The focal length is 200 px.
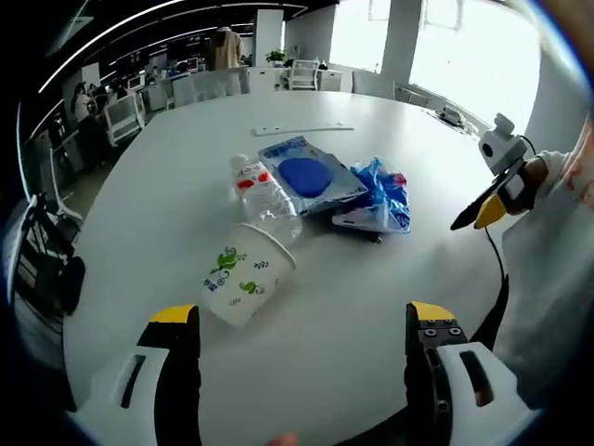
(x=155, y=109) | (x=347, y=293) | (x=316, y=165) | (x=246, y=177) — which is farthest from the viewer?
(x=155, y=109)

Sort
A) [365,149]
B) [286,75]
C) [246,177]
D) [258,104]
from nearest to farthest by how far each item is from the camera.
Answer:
[246,177], [365,149], [258,104], [286,75]

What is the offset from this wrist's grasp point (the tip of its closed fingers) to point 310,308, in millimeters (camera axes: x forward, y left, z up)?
(64, -10, -39)

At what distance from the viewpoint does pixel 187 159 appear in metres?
0.366

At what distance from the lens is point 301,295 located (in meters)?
0.197

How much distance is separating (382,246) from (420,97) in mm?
2587

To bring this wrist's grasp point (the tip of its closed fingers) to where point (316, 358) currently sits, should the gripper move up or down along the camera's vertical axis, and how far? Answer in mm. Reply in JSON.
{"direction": "down", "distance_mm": 79}

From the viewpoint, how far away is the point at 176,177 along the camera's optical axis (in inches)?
12.58

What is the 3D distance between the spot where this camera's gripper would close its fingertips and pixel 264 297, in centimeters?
4.7

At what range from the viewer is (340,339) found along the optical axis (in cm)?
16.6

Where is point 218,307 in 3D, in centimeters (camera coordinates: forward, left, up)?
(13.2, 6.5, -6.7)

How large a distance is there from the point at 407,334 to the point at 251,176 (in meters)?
0.231

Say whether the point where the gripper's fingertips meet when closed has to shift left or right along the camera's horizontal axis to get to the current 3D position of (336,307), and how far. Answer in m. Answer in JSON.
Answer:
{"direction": "right", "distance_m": 0.038}

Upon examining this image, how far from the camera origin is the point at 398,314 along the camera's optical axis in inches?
7.25

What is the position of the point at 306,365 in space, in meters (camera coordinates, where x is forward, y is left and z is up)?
(0.147, -0.003, -0.135)

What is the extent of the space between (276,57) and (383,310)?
401.8 cm

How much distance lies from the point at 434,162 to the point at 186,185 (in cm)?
63.0

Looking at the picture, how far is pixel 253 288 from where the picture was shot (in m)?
0.148

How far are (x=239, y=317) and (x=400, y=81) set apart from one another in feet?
10.792

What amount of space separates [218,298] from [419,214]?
1.062 feet

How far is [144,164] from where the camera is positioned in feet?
1.165

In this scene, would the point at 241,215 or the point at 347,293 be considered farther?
the point at 241,215

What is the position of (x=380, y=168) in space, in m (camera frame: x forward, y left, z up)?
(0.297, -0.126, 0.086)

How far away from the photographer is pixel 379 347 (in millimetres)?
159

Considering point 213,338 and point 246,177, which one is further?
point 246,177

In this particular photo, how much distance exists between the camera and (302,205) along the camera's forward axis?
25.7 centimetres
